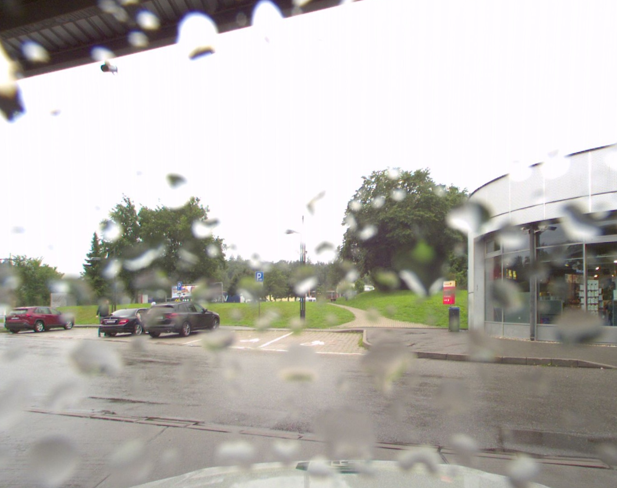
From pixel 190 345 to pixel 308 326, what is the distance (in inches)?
315

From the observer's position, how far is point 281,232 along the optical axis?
73.1 feet

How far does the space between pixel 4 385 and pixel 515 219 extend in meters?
14.2

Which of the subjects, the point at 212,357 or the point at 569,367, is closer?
the point at 569,367

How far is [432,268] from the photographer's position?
132 ft

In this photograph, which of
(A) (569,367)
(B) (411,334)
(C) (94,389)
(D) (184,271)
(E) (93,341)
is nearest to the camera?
(C) (94,389)

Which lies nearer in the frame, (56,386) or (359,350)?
(56,386)

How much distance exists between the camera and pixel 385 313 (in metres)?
27.1

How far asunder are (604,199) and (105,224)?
183ft

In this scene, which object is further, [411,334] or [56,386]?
[411,334]

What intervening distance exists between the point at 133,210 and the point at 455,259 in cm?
3935

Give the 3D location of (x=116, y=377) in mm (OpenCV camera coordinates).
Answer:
(-3951, 2730, 8931)

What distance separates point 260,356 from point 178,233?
4425 cm

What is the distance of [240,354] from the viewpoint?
1245 centimetres

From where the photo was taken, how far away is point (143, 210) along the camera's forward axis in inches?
1973

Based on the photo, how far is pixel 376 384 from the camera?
743cm

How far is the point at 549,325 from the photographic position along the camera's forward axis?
12981mm

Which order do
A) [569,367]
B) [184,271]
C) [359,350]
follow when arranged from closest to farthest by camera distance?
[569,367] < [359,350] < [184,271]

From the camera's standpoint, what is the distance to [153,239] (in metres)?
51.8

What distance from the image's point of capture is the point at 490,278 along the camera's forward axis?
16492 mm

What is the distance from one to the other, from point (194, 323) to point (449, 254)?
26.7m

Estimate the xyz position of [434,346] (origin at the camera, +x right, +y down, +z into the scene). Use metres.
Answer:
(3.55, 2.85, 11.92)

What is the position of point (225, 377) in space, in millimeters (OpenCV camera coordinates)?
(-1673, 2671, 8658)
